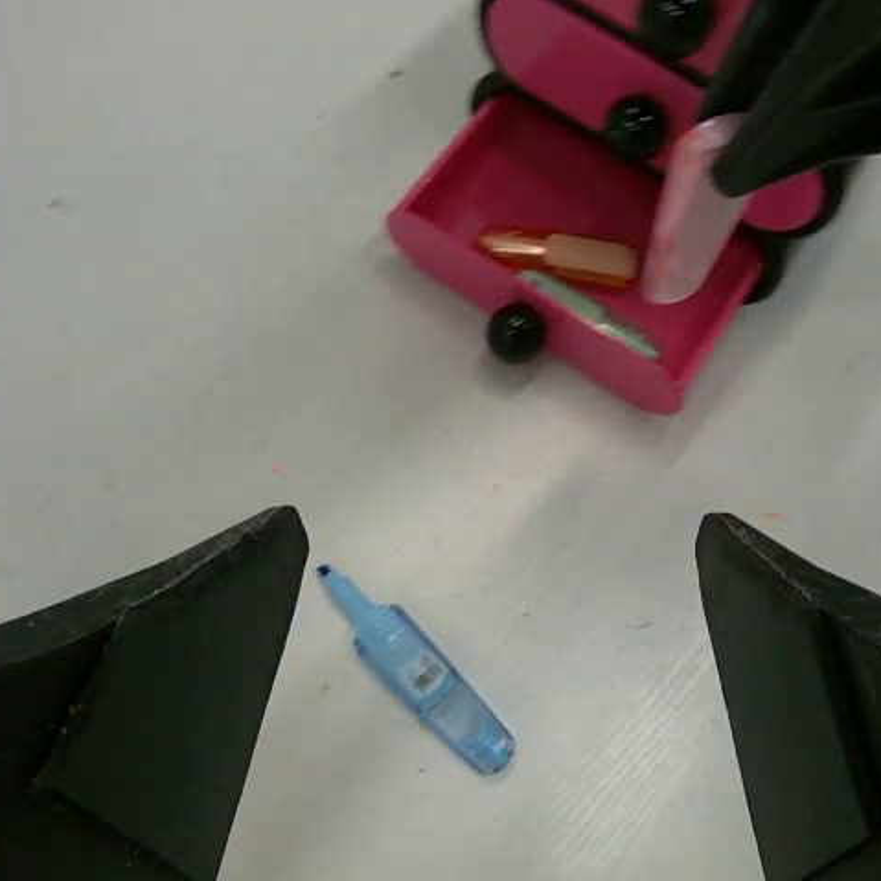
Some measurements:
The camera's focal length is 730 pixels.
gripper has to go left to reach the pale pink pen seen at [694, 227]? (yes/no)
No.
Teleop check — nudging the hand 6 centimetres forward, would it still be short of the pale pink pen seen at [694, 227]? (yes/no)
Yes.
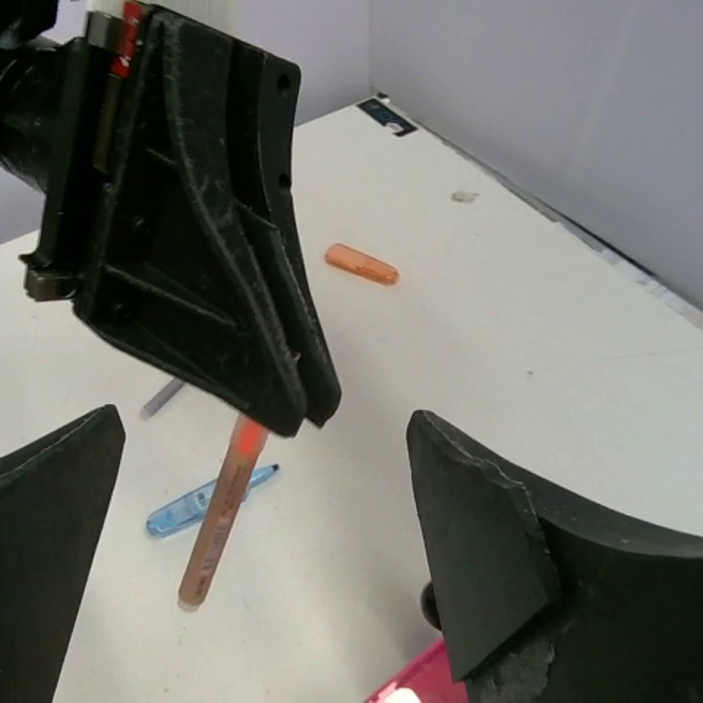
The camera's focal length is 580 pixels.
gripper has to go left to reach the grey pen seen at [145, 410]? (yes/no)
Yes.
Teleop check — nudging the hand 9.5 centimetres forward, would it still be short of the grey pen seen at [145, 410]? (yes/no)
Yes.
